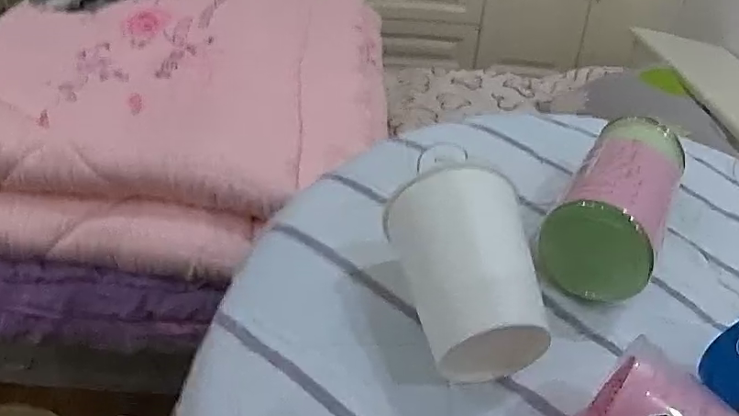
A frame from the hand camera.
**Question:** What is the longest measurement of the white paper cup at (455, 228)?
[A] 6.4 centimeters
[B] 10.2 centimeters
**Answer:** B

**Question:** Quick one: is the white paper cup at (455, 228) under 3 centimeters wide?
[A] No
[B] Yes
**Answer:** A

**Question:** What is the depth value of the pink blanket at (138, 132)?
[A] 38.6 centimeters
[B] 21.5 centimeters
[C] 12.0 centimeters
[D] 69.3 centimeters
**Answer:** D

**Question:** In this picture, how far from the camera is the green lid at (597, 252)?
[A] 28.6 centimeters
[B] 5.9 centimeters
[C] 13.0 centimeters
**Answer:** A

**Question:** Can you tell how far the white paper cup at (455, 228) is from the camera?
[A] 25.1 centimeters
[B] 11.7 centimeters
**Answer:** A

